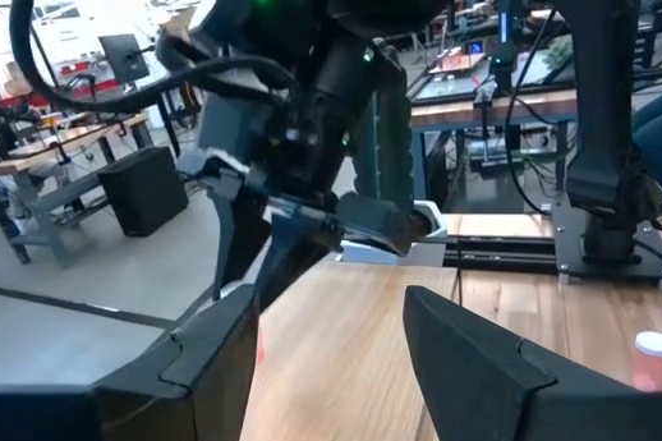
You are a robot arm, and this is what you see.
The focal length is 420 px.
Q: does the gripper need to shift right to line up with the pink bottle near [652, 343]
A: Yep
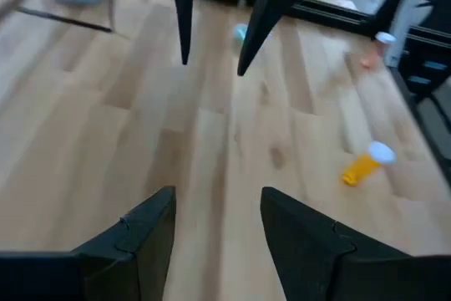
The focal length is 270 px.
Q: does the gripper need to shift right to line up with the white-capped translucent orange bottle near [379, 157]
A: Yep
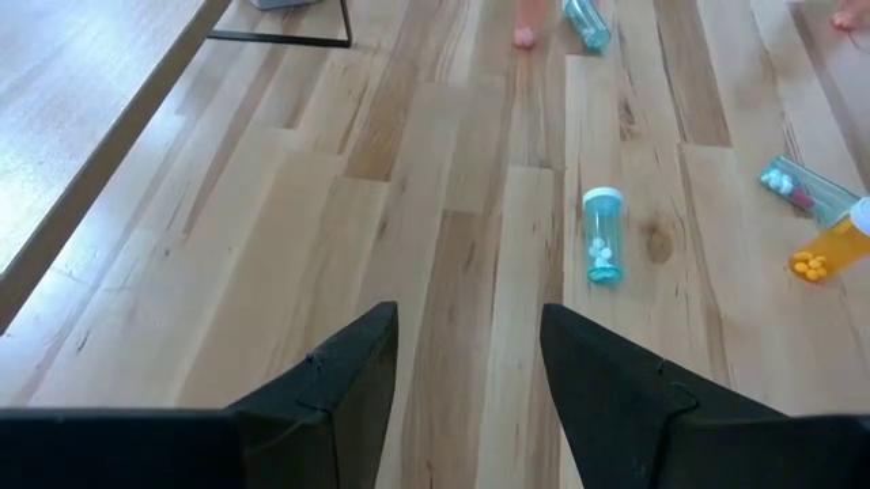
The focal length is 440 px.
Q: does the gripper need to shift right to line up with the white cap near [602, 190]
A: Yep
